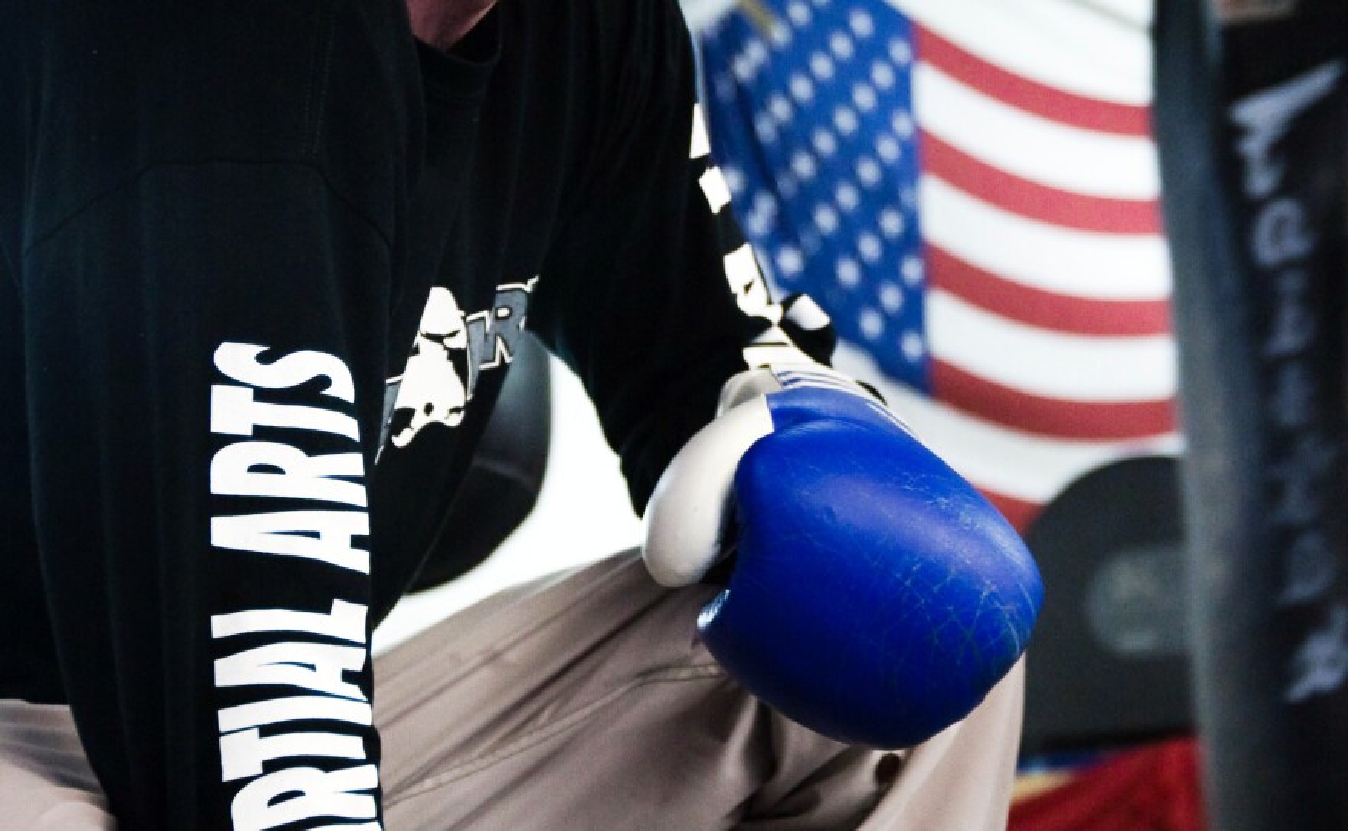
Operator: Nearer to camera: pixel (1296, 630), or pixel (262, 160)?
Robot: pixel (262, 160)
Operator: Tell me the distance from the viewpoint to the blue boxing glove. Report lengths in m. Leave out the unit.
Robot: 1.37
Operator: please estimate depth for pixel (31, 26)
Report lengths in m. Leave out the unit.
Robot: 1.28
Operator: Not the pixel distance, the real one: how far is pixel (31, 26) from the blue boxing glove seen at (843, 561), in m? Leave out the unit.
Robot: 0.53
